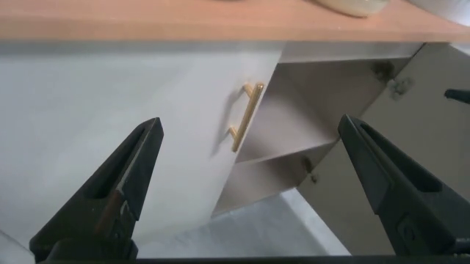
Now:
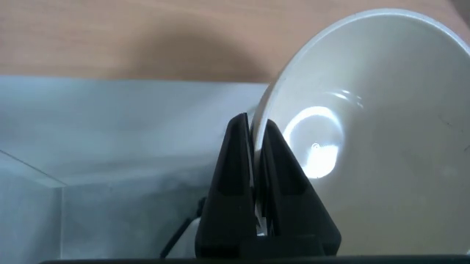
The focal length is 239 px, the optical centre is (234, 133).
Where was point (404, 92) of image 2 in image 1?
out of view
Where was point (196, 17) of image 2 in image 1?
out of view
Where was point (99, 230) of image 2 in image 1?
out of view
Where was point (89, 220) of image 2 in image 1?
out of view
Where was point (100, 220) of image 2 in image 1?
out of view
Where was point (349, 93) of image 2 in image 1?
out of view
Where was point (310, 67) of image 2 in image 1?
out of view
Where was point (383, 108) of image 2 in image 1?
out of view
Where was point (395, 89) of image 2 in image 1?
out of view
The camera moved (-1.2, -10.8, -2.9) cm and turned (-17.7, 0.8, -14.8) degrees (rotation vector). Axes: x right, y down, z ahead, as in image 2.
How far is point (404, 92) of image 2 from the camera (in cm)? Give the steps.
In image 1: out of view, so can't triangulate
Estimated depth: about 15.1 cm
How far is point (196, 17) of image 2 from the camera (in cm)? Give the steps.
In image 1: out of view, so can't triangulate
Estimated depth: about 17.1 cm
